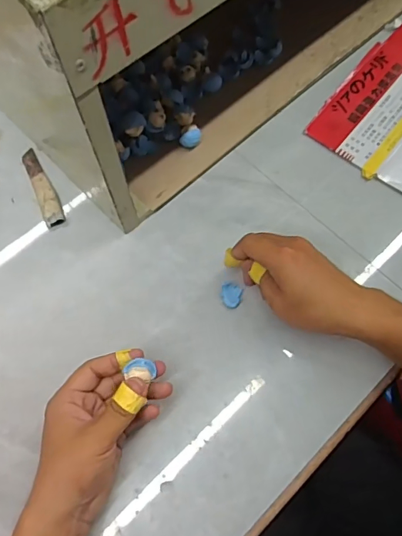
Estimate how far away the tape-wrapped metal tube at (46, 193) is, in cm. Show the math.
Endpoints: (30, 148), (58, 225)
Actual span ~ 9.9 cm
Apparent span = sqrt((58 - 30)**2 + (225 - 148)**2) = 82 px
Focal length ~ 450 px
Distance = focal length * actual span / apparent span = 450 * 9.9 / 82 = 54.3 cm
